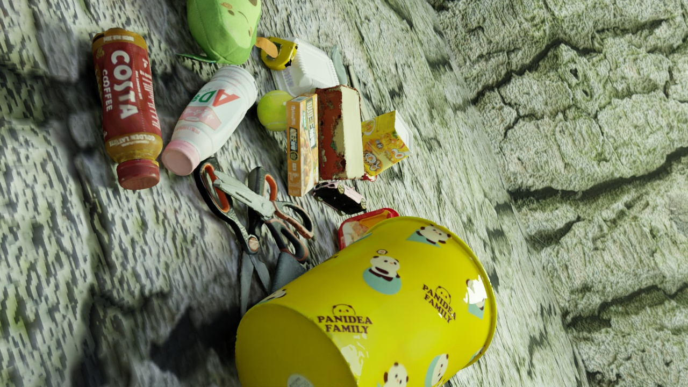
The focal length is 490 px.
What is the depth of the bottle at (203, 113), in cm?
64.1
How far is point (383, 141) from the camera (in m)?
0.979
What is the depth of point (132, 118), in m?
0.505
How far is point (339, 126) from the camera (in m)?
0.852
